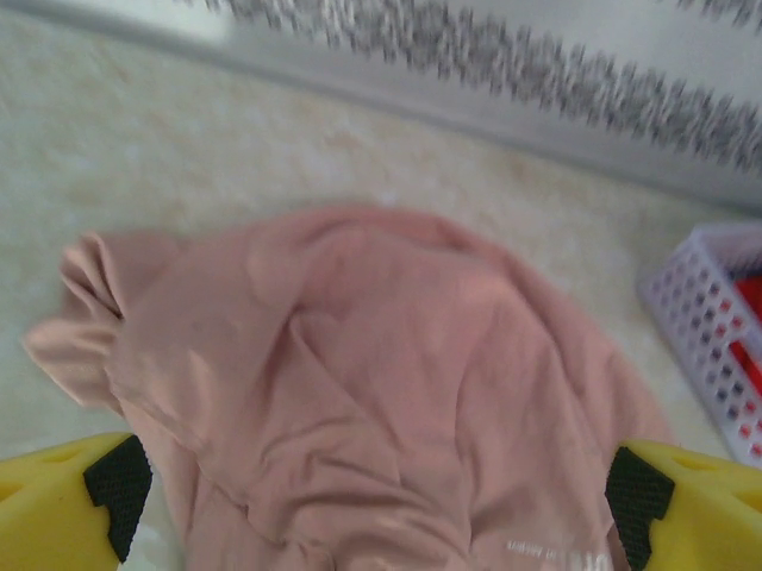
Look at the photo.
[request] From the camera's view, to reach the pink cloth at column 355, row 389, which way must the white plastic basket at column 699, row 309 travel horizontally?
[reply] left
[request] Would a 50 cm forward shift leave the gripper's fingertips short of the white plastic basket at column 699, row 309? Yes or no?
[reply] no
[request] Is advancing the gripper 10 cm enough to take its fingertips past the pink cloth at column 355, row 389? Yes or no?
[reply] no
